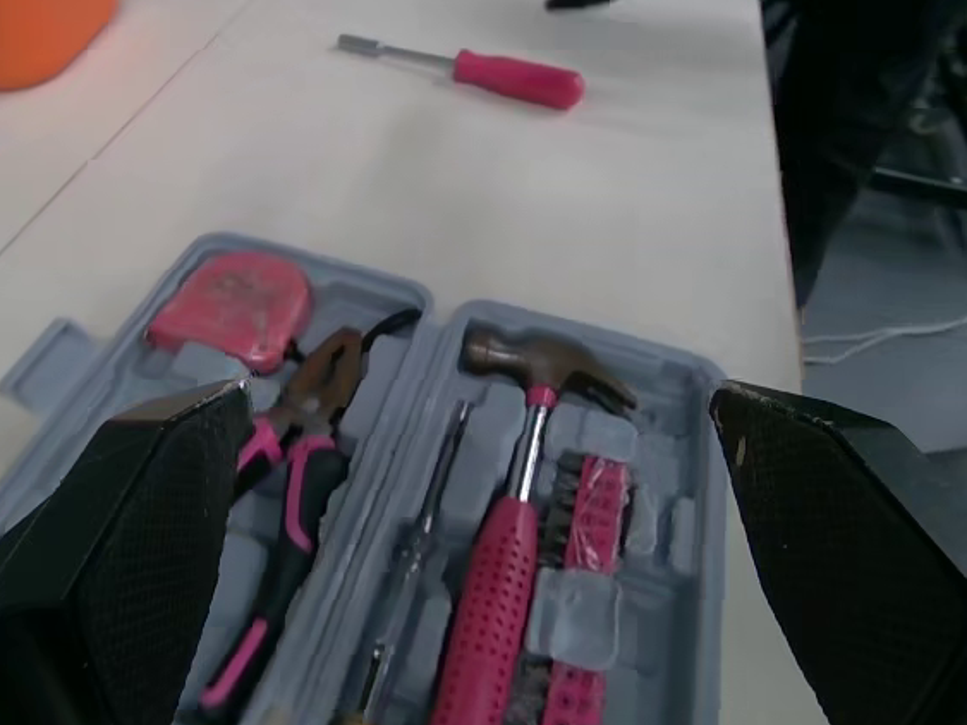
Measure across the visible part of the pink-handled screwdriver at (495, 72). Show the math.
Actual size ≈ 17.7 cm
Endpoints: (342, 34), (582, 94)
Apparent size = √((582 - 342)² + (94 - 34)²) = 247 px
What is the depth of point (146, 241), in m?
0.345
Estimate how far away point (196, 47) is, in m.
0.474
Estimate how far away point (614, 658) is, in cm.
21.1
